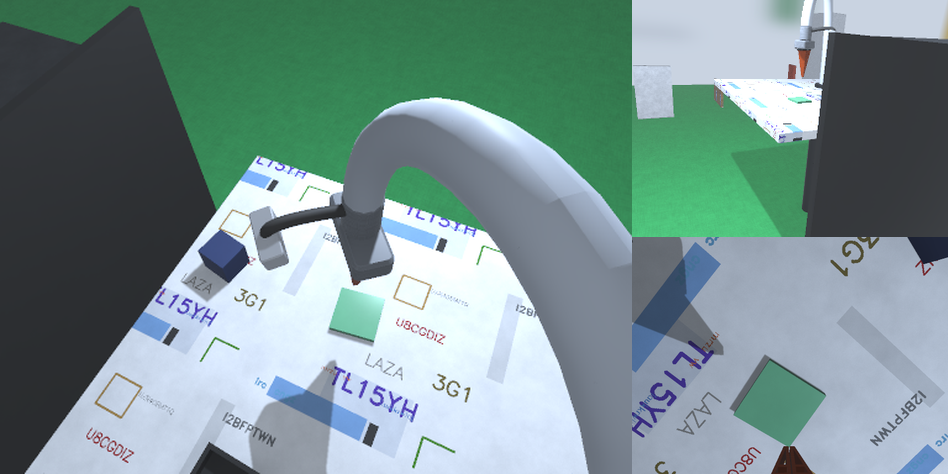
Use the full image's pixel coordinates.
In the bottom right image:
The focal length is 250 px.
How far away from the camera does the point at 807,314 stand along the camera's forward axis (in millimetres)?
256

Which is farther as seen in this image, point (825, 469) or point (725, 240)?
point (825, 469)

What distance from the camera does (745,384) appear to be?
269 millimetres

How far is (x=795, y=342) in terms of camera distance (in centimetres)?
26.2

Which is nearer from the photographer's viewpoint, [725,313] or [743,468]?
[725,313]

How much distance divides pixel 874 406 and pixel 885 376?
1.48 inches

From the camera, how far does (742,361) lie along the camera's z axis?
0.26 metres

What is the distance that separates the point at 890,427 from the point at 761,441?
0.15 metres

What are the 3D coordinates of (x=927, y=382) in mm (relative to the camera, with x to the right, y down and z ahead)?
(154, 31, 277)

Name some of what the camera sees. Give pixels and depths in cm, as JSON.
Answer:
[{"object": "tile", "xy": [779, 403], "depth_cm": 26.5}]

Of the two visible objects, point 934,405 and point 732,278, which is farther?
point 934,405

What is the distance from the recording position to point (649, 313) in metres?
0.25

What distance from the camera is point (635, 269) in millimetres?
241

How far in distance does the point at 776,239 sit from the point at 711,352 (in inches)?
5.15

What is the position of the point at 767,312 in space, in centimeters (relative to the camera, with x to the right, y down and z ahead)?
(-2.3, -4.4, 25.5)

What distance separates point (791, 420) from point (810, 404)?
0.03 metres

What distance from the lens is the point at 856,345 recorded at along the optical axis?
0.27 m

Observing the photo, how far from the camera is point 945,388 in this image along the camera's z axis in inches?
10.99
